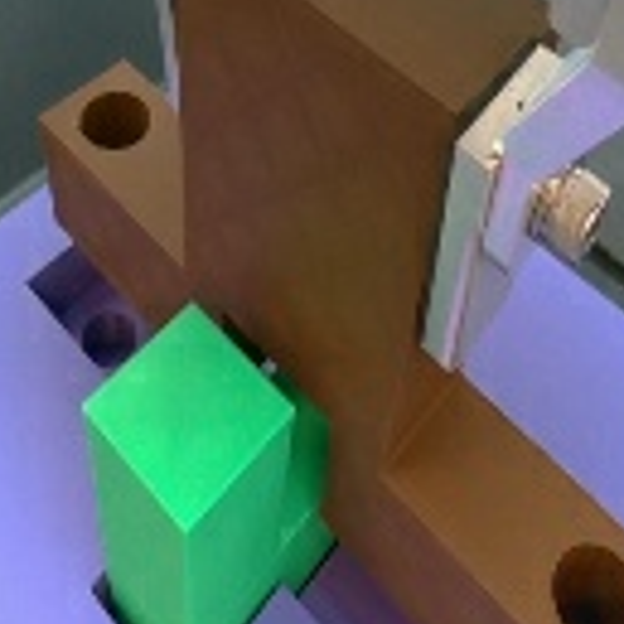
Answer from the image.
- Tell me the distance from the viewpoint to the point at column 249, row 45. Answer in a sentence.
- From the viewpoint of this photo, the point at column 249, row 45 is 12.7 centimetres away.
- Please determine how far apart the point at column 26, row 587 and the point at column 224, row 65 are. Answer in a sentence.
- As the crow flies, the point at column 26, row 587 to the point at column 224, row 65 is 11.0 centimetres.
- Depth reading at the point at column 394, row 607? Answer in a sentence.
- Measured from the camera, the point at column 394, row 607 is 21.2 centimetres away.
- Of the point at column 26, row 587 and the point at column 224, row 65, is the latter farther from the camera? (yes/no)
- No
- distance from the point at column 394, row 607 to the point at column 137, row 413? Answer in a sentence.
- The distance from the point at column 394, row 607 to the point at column 137, row 413 is 9.9 centimetres.
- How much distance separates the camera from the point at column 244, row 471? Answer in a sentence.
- The estimated depth of the point at column 244, row 471 from the camera is 14.4 centimetres.
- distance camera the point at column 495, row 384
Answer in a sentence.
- The depth of the point at column 495, row 384 is 23.0 centimetres.
